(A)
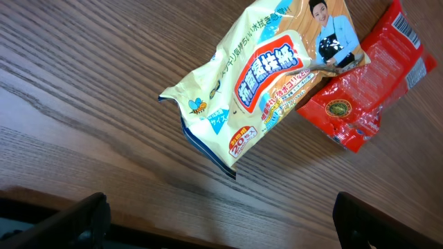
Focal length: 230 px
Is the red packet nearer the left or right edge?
Right
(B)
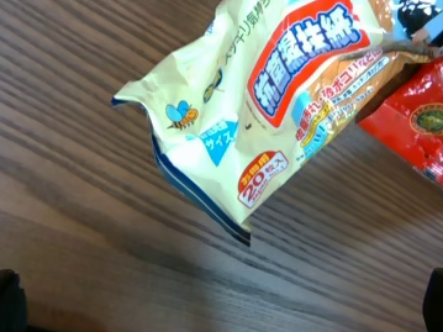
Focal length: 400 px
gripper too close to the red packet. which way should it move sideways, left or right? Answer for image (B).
Left
